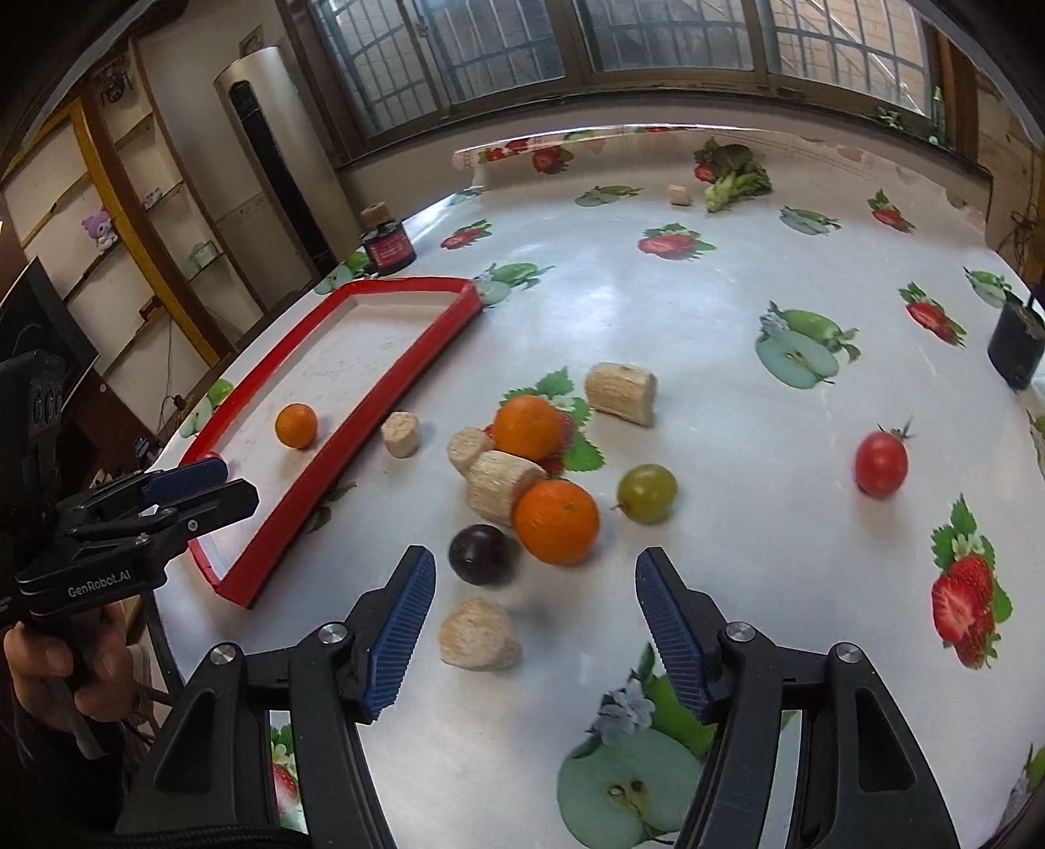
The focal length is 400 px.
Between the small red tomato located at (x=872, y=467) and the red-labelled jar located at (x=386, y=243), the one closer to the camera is the small red tomato.
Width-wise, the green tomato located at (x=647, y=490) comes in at 1.0 in.
